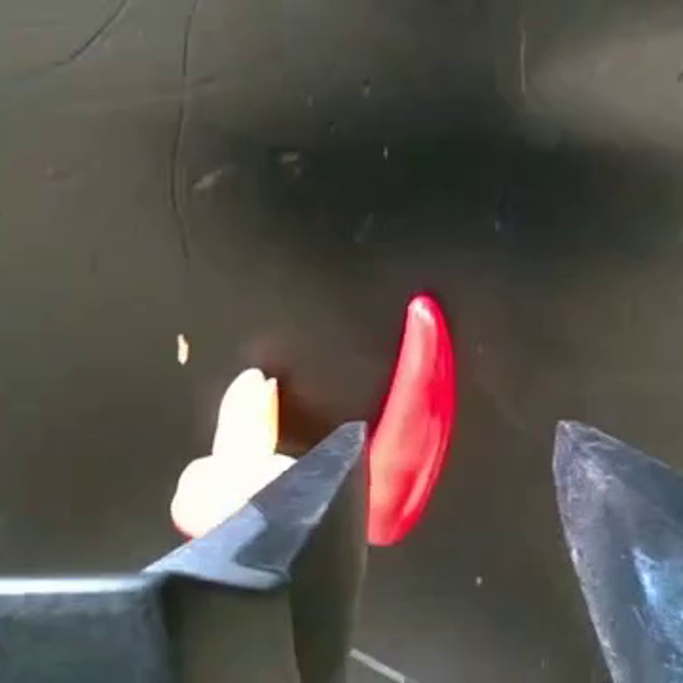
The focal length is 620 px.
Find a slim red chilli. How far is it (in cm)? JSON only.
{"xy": [414, 418], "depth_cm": 13.1}
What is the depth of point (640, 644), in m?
0.08
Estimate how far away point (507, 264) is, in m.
0.12
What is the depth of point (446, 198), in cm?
11.6
